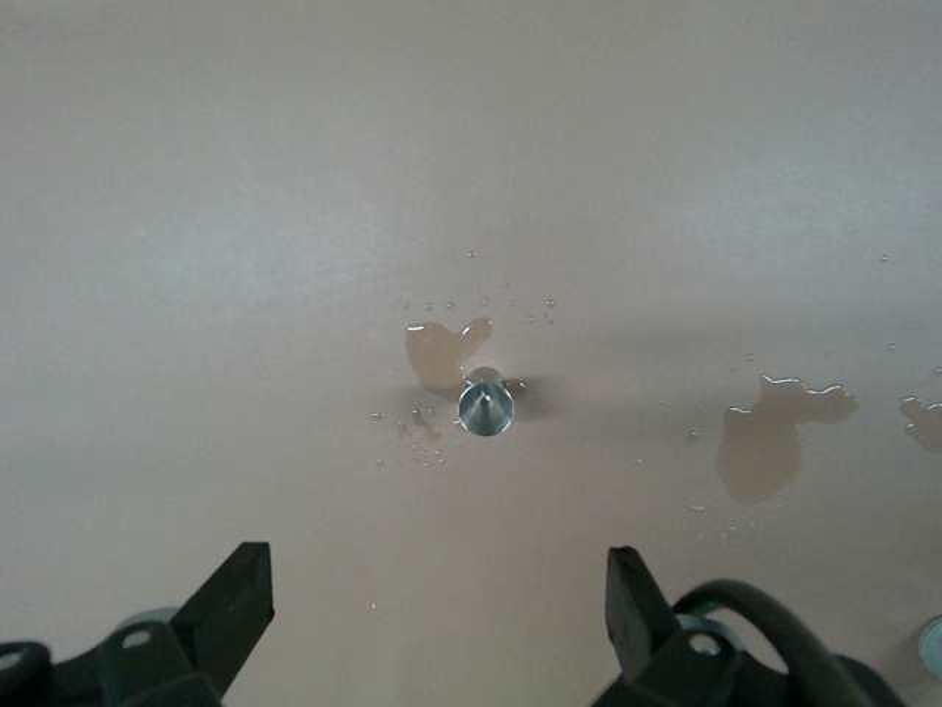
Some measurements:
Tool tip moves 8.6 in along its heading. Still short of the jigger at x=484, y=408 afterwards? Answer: Yes
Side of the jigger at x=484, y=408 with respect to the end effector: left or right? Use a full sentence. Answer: Aligning the TCP with the jigger at x=484, y=408 requires a shift to the right.
